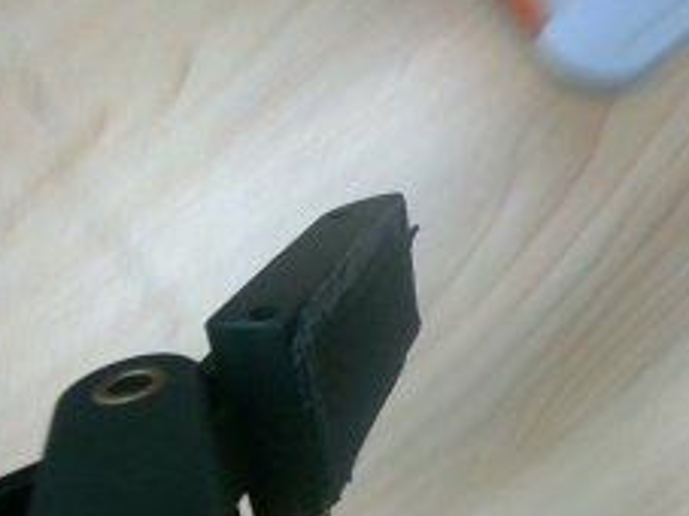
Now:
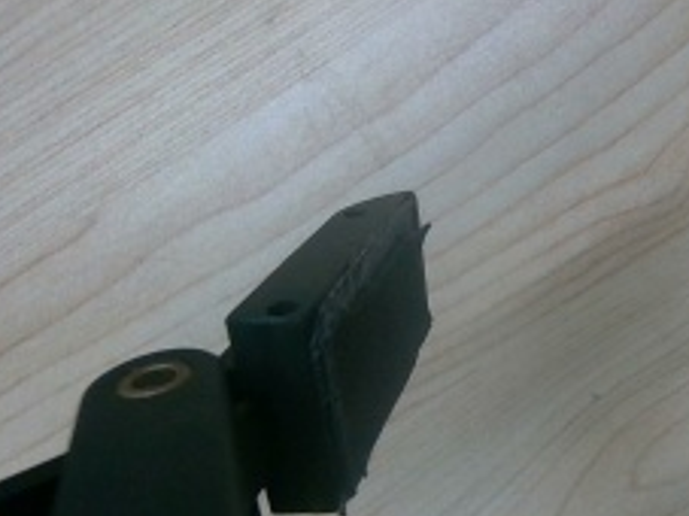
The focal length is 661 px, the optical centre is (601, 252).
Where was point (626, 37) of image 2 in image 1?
[459, 320]
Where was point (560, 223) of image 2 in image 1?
[415, 481]
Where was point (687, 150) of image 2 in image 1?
[514, 408]
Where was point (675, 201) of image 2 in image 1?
[508, 452]
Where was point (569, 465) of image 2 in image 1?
out of view
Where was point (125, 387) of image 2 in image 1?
on the gripper
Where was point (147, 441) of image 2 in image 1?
on the gripper
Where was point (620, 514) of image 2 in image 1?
out of view
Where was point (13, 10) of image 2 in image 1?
out of view
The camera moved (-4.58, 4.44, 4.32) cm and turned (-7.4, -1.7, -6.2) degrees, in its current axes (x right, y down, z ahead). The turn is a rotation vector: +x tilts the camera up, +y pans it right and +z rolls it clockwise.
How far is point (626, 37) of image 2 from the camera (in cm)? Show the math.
In image 1: (459, 320)
Lens distortion: small
With the camera's turn undone = (459, 320) rotated by (7.4, 1.7, 6.2) degrees = (478, 220)
Shift in y = 220 - 37 = 183 px
Pixels from centre = 220 - 252 = -32 px
Depth = (focal length * move down - pixels from centre * move ahead) / shift = (661 * 4.44 - (-32) * 4.32) / 183 = (2934.84 - (-138.24)) / 183 = 3073.08 / 183 = 16.8 cm
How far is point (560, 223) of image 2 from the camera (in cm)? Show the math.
In image 1: (415, 481)
Lens distortion: small
With the camera's turn undone = (415, 481) rotated by (7.4, 1.7, 6.2) degrees = (424, 369)
Shift in y = 369 - 223 = 146 px
Pixels from centre = 369 - 252 = 117 px
Depth = (focal length * move down - pixels from centre * move ahead) / shift = (661 * 4.44 - 117 * 4.32) / 146 = (2934.84 - 505.44) / 146 = 2429.4 / 146 = 16.6 cm
